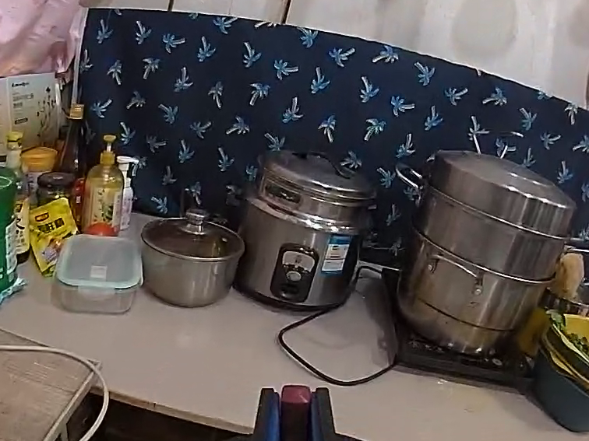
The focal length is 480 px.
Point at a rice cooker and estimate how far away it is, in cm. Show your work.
Pixel: (308, 208)
Edges: (241, 216), (360, 244)
Apparent size = √((360 - 241)² + (244 - 216)²) = 122 px
True size ≈ 22.4 cm
Distance = focal length × true size / apparent size = 480 × 22.4 / 122 = 88.1 cm
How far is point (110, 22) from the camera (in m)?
0.950
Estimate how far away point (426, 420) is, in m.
0.693
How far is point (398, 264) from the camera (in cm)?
118.8
